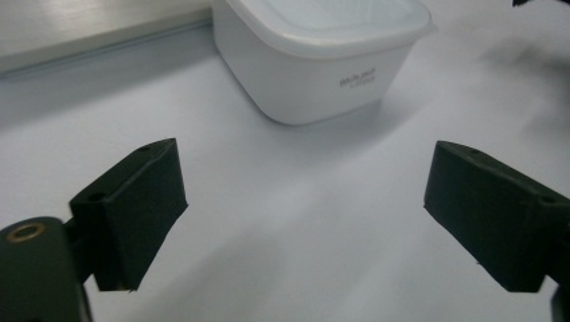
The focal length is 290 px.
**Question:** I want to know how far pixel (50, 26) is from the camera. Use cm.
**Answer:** 19.0 cm, roughly.

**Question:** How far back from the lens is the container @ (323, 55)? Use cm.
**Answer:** Somewhere near 13.5 cm.

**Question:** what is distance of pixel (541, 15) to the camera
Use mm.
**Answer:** Roughly 397 mm.

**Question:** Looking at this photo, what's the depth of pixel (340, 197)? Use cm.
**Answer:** 15.9 cm.

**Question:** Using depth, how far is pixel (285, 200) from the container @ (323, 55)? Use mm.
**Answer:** It comes to 74 mm.

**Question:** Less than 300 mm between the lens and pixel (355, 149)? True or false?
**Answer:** true

